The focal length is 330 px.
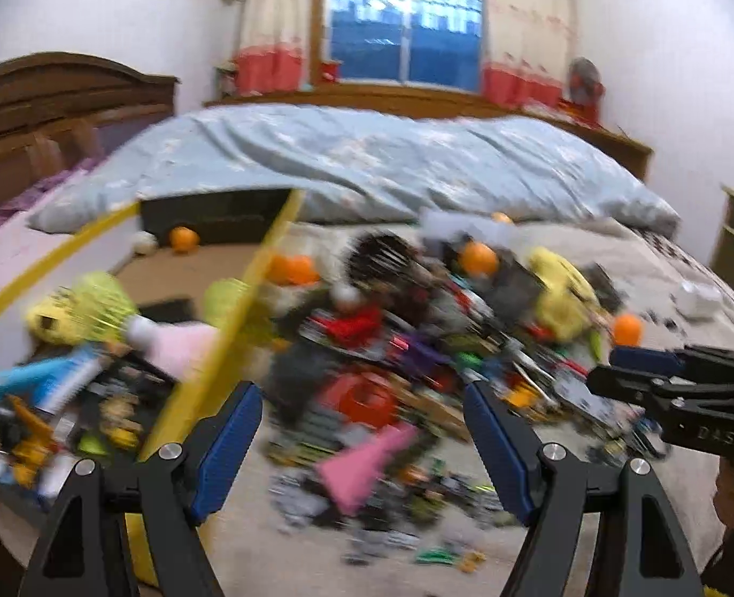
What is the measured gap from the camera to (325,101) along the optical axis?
202.5cm

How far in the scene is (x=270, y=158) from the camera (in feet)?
2.218

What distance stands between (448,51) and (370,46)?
684 mm

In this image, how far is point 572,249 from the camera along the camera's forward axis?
1.750 ft

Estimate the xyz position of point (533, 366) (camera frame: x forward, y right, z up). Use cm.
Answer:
(25.5, 14.5, -5.9)

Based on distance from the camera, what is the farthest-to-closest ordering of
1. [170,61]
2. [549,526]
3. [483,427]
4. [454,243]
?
[170,61] > [454,243] > [483,427] > [549,526]

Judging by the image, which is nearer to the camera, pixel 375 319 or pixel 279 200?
pixel 375 319

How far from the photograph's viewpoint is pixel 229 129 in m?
0.737

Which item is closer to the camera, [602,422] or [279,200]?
[602,422]

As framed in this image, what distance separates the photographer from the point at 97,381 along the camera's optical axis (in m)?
0.164

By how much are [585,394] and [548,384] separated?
0.037 metres

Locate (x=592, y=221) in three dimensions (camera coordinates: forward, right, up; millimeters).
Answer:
(619, 526, 178)

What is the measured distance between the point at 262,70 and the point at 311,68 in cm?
45.6

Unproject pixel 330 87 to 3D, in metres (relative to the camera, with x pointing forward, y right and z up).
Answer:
(2.146, -0.273, 1.629)

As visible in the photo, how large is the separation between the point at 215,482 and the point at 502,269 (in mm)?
312

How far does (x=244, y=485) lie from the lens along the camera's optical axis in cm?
17.7

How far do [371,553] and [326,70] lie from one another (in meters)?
2.937

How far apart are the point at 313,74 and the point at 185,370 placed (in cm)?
278.1

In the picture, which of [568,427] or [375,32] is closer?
[568,427]

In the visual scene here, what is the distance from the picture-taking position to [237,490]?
0.173m

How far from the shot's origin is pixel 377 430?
0.702 feet

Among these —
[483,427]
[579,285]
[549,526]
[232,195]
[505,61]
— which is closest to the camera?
[549,526]

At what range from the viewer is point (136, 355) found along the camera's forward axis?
0.189 metres
